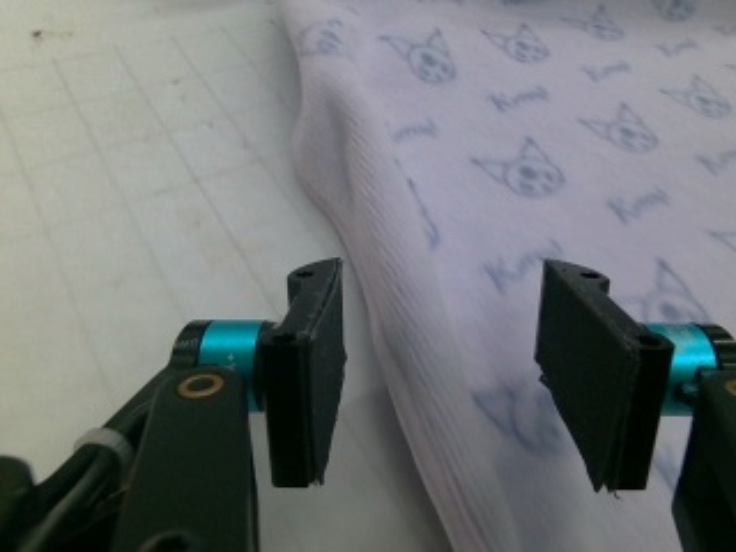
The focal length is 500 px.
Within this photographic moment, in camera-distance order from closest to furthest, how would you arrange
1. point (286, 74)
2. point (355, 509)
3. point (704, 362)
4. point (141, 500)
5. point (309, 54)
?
point (141, 500) < point (704, 362) < point (355, 509) < point (309, 54) < point (286, 74)

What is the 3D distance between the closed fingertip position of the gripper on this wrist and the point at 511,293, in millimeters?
22

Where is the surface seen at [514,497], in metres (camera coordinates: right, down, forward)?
(0.026, 0.040, 0.089)

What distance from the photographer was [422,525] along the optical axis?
0.094m

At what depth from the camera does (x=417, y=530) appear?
95mm

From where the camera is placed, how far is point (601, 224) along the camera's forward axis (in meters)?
0.150

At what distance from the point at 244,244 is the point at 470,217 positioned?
6.3cm

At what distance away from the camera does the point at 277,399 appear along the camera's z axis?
0.071 metres

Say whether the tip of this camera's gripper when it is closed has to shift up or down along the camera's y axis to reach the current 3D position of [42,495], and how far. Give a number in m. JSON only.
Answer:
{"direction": "down", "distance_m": 0.016}

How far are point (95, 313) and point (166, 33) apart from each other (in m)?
0.121

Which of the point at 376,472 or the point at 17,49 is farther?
the point at 17,49

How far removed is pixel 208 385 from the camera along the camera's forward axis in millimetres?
68

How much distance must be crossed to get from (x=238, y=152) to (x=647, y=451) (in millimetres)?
134

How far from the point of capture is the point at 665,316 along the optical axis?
0.127 metres

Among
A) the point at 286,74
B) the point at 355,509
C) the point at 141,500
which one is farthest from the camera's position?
the point at 286,74

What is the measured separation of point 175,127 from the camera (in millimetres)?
160

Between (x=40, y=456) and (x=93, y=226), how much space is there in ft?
0.194

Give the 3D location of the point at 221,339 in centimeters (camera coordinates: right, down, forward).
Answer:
(-2.2, 1.0, 7.8)

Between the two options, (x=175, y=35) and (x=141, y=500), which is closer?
(x=141, y=500)

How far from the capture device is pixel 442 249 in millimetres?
128

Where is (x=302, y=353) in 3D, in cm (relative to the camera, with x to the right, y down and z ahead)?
(-0.9, 1.1, 6.9)

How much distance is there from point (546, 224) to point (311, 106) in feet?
0.256

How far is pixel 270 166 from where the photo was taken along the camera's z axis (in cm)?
15.5

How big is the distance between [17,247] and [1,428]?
0.047 metres

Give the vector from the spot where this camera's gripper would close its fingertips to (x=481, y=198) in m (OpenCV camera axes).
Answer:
(0.019, -0.030, 0.035)

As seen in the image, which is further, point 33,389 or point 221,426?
point 33,389

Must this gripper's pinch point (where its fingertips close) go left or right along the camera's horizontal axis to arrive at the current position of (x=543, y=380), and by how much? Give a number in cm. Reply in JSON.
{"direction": "right", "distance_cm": 2.0}
